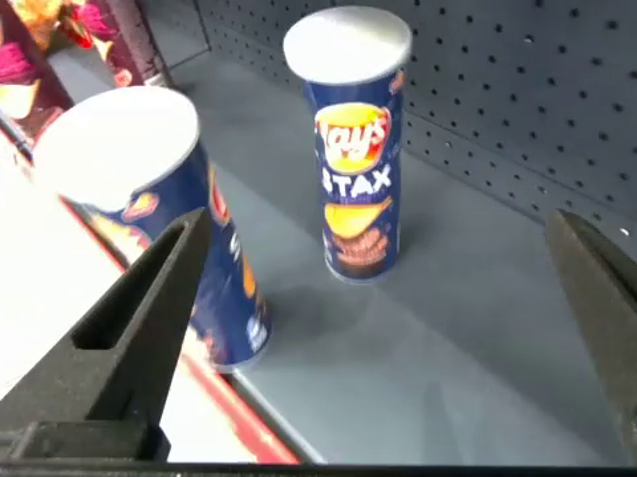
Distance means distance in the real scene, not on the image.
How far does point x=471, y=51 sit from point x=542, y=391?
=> Somewhere around 273 millimetres.
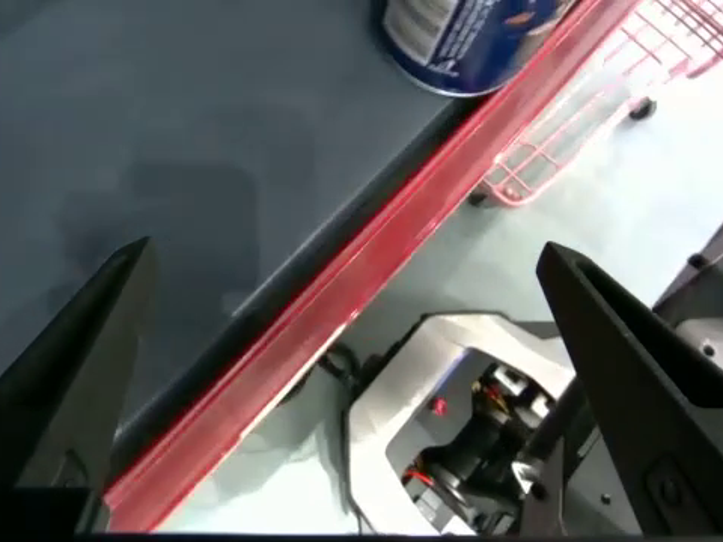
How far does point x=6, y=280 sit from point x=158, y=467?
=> Somewhere around 81 millimetres.
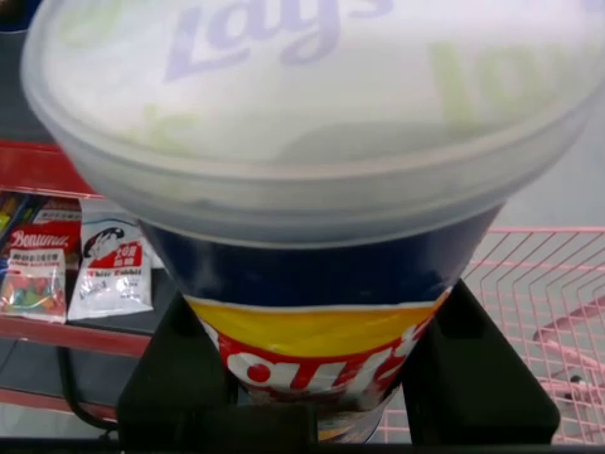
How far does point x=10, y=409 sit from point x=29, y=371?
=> Somewhere around 123 millimetres.
